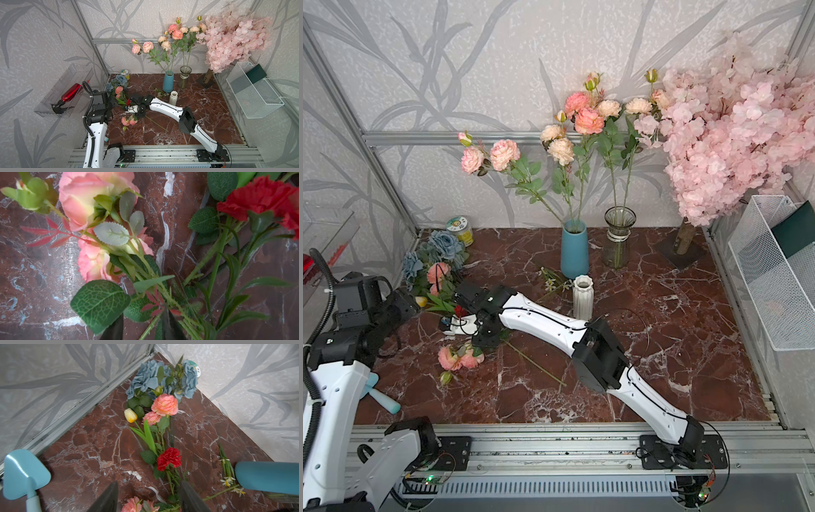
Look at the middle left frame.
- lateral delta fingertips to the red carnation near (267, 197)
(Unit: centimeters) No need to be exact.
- 10 centimeters right
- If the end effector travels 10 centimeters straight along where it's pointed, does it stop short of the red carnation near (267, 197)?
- no
